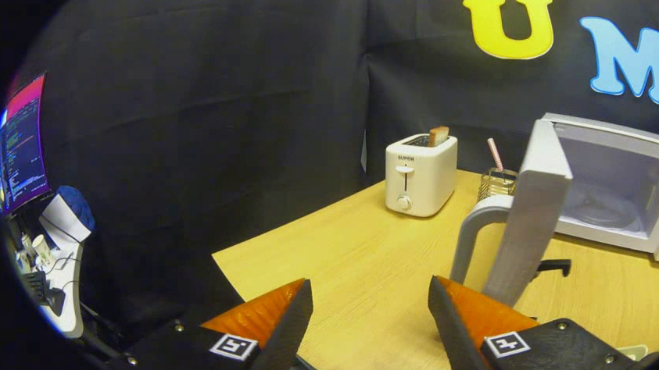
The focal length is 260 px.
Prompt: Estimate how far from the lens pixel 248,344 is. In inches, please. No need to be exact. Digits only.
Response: 3

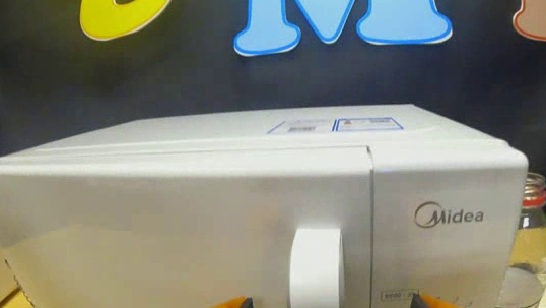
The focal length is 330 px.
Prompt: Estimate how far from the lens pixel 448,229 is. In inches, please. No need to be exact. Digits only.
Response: 5

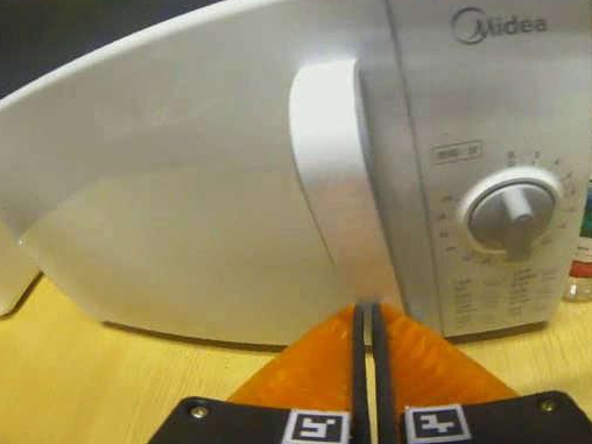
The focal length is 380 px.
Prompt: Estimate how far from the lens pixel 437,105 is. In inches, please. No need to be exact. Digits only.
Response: 4

